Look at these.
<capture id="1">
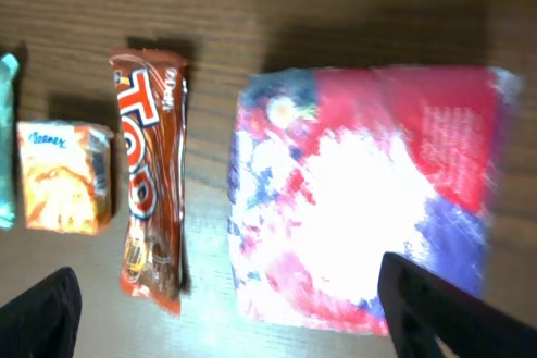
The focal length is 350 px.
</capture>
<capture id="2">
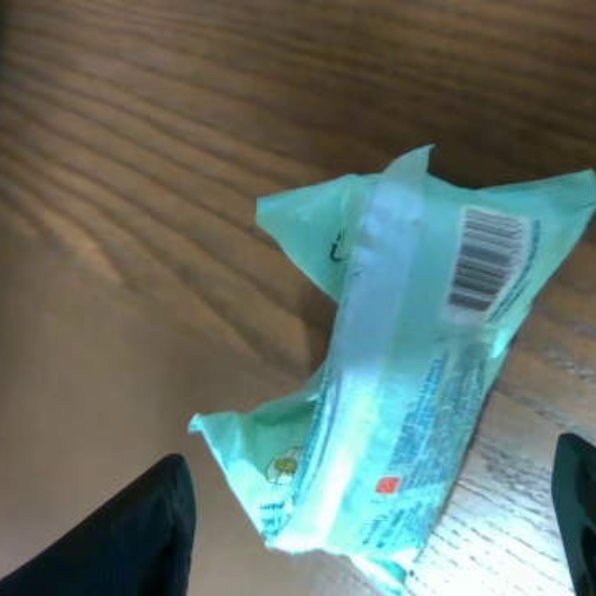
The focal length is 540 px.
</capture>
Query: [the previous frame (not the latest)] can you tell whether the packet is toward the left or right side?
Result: left
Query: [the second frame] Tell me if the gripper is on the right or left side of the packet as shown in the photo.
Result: left
